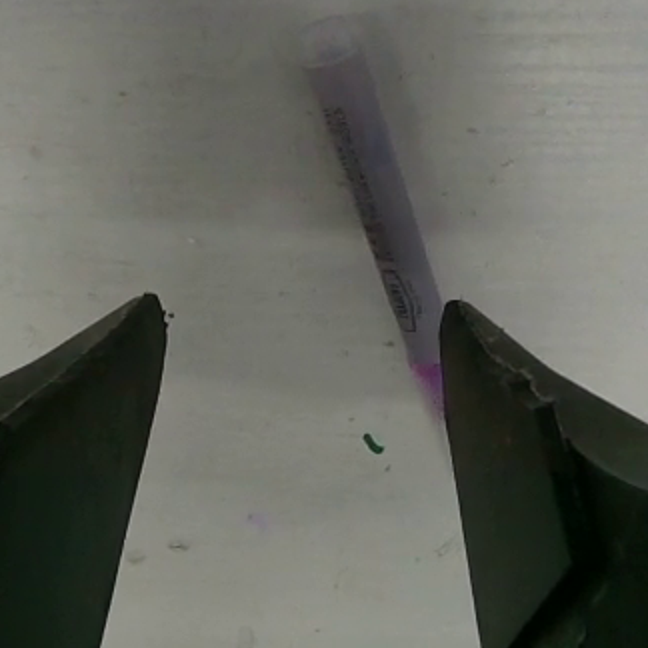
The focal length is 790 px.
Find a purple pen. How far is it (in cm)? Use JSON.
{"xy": [339, 71], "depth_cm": 15.4}
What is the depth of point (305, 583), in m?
0.243
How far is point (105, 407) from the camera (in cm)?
11.2
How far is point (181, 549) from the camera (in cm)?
23.7
